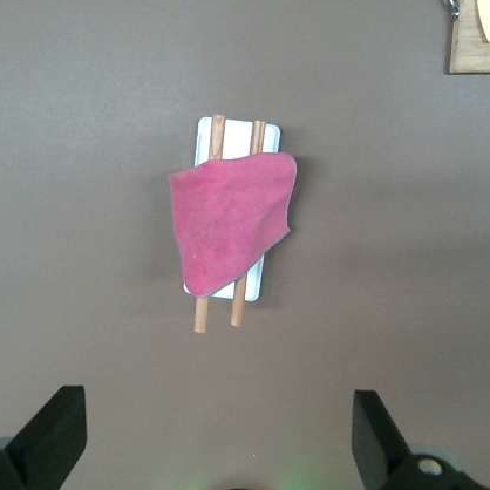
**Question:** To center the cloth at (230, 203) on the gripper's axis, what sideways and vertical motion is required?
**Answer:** left by 0.010 metres / up by 0.077 metres

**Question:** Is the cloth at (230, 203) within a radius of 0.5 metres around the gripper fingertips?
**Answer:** yes

